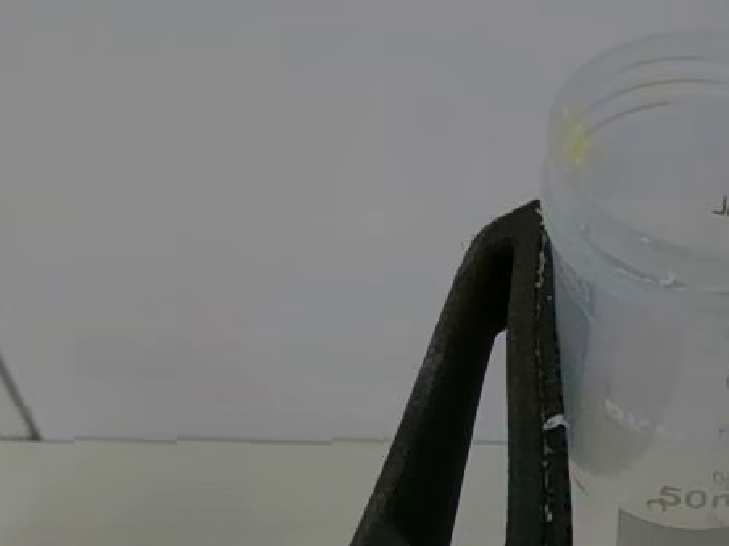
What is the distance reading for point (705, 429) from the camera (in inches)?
5.21

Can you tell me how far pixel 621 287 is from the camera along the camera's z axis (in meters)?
0.124

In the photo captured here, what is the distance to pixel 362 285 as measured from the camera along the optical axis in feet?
1.312

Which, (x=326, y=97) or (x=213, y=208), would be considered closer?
(x=326, y=97)

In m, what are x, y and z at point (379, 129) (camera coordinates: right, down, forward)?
(0.006, -0.046, 0.344)

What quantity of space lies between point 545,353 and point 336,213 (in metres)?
0.240

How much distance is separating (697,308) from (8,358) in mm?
373

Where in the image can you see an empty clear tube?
(712, 361)

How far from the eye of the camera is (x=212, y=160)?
0.360m

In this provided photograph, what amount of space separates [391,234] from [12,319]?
0.495 feet

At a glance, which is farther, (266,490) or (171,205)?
(266,490)

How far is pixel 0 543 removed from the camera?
0.463 meters

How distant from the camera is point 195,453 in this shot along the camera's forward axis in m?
0.487

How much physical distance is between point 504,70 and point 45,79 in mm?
137

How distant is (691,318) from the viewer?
0.398 feet

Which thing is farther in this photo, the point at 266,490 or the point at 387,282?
the point at 266,490

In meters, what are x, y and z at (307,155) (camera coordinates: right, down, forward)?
(-0.017, -0.038, 0.355)

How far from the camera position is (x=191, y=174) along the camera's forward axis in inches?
14.41
